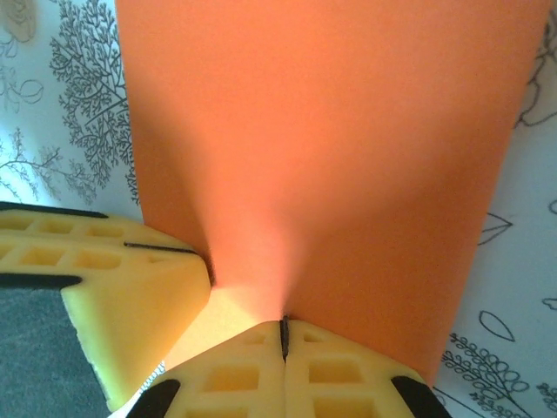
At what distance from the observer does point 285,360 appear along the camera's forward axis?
0.070 m

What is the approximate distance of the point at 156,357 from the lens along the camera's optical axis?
0.286 ft

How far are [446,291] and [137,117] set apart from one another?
0.092 metres

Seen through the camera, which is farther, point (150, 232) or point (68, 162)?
point (68, 162)

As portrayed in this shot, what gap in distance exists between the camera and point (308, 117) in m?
0.068

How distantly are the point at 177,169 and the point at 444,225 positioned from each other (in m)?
0.070

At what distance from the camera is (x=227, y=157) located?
0.084 m

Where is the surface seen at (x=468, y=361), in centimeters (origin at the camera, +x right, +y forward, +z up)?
(3.8, 6.8, -3.1)

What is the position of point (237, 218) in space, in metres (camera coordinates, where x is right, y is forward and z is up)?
(-0.012, 0.090, -0.002)

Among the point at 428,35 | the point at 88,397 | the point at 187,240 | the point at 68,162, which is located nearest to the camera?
the point at 428,35

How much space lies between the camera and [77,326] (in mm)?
70

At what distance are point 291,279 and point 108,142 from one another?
0.077m

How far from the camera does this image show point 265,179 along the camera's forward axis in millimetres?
80

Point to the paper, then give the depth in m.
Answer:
[322,131], 0.067 m

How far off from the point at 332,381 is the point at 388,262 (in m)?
0.028

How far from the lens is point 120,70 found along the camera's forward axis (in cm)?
9.7

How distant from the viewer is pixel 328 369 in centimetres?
7.1

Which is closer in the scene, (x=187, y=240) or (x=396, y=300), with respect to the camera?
(x=396, y=300)
